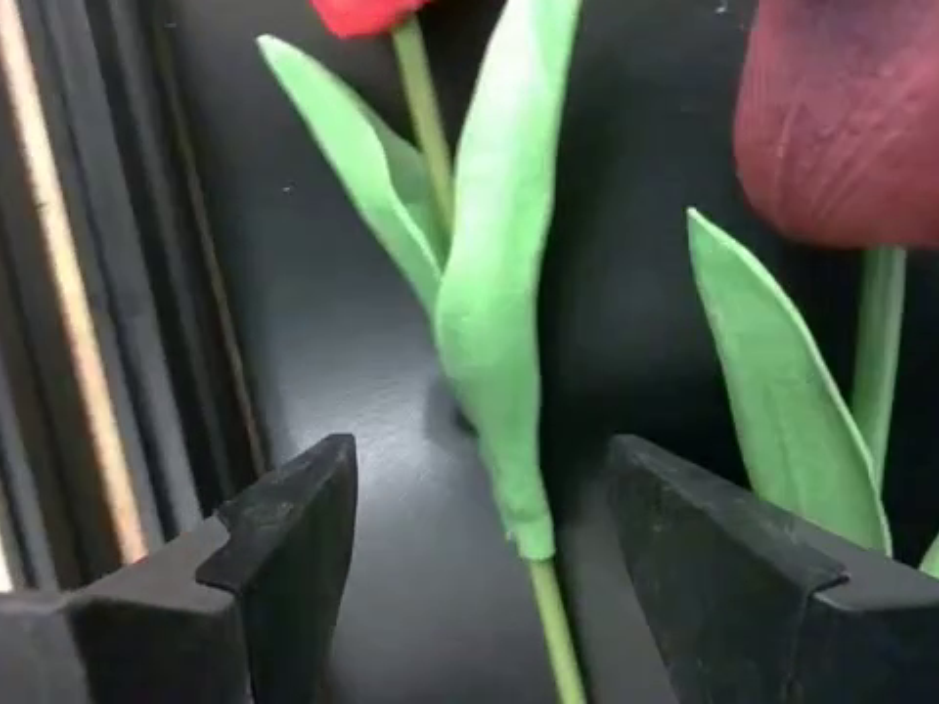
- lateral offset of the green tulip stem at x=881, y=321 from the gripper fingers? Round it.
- right: 5 cm
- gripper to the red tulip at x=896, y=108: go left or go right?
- right
